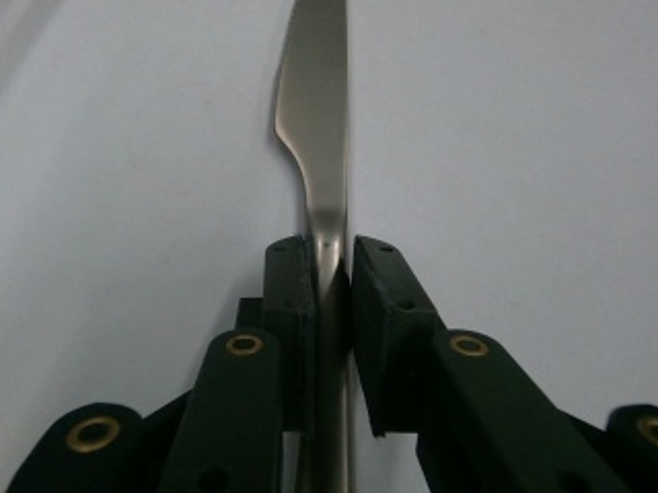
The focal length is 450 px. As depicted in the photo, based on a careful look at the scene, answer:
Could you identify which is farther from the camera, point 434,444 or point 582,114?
point 582,114

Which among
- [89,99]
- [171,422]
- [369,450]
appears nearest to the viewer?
[171,422]

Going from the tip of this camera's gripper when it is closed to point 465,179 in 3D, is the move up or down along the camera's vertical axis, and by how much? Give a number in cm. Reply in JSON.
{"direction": "up", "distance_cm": 2.6}

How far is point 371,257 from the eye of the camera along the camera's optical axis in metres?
0.09

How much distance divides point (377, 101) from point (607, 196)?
0.07m

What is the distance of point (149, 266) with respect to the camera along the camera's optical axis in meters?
0.11

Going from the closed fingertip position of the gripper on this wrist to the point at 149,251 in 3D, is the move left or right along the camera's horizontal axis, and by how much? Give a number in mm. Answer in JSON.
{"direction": "left", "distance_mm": 47}

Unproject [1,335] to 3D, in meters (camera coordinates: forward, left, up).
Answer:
(0.102, 0.080, -0.022)

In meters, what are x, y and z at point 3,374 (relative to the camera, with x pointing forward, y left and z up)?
(0.099, 0.078, -0.031)

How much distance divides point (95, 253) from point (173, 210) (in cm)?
2.3

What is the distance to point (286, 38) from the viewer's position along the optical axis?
138 mm

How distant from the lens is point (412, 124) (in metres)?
0.14

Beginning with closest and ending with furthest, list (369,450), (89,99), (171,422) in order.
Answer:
1. (171,422)
2. (369,450)
3. (89,99)

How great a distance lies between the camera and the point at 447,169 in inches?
5.12

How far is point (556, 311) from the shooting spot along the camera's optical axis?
11.8cm

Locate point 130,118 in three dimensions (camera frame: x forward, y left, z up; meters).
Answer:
(0.127, 0.059, 0.038)

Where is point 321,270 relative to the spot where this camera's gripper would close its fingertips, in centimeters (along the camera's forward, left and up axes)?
(-1.9, 0.1, 0.2)

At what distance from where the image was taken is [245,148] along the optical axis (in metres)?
0.13

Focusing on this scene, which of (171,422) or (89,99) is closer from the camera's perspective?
(171,422)

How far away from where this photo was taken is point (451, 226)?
0.12 meters

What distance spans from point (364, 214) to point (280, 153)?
2.9 cm

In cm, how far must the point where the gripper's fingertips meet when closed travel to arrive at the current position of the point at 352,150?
3.5

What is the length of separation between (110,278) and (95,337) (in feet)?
0.05

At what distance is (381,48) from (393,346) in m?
0.11

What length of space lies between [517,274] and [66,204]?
0.400ft

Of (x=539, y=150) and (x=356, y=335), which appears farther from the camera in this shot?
(x=539, y=150)

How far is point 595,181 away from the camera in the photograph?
0.436ft
